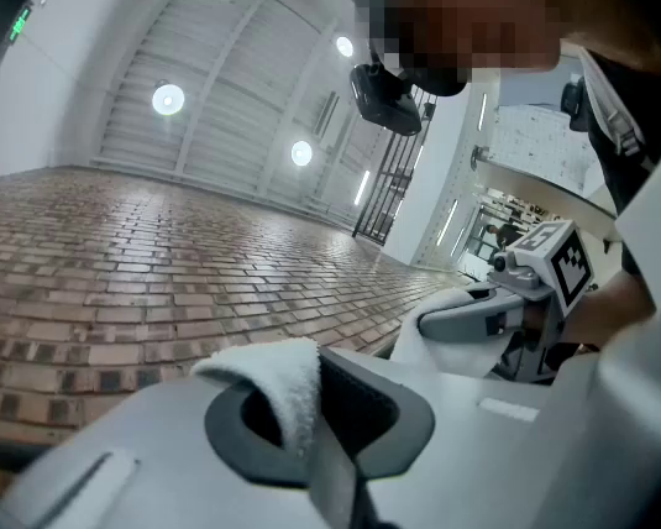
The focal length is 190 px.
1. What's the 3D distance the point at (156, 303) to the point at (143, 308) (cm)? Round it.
5 centimeters
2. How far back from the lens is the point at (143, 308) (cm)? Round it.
38 centimeters
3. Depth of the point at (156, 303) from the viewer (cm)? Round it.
42 centimeters
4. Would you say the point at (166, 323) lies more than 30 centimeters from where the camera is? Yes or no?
yes
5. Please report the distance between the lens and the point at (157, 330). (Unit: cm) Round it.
35 centimeters
